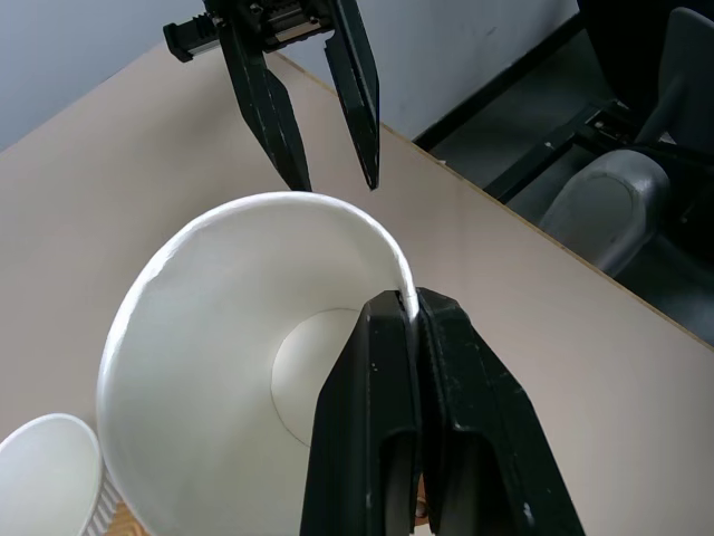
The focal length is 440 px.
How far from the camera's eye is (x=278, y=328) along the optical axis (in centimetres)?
14.9

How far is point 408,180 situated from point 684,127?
15.18 inches

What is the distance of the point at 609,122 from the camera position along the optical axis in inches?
43.01

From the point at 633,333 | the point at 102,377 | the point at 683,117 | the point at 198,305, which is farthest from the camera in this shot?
the point at 683,117

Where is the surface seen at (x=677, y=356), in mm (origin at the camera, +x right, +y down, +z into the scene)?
(177, 47, 240)

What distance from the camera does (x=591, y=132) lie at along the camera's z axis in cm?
108.2

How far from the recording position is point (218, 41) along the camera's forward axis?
176 millimetres

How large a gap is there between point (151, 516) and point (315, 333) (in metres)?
0.079

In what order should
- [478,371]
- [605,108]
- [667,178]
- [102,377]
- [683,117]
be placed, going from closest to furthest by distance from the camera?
1. [478,371]
2. [102,377]
3. [667,178]
4. [683,117]
5. [605,108]

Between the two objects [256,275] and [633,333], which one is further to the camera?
[633,333]

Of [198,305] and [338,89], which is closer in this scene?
[198,305]

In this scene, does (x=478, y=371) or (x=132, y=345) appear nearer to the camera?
(x=478, y=371)

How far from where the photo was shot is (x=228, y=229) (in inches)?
3.88

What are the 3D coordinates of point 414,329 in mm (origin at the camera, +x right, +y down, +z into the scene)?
(11, 11, 80)

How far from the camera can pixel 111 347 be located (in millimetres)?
90

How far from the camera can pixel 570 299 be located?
26.7 cm

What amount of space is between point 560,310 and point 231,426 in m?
0.212

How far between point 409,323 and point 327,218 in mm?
32

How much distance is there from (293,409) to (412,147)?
9.75 inches

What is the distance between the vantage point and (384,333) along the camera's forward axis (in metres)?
0.072

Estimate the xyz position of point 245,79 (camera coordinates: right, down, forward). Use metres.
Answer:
(-0.040, -0.069, 0.157)

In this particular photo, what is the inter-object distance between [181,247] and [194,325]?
0.088ft

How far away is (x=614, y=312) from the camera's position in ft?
0.846
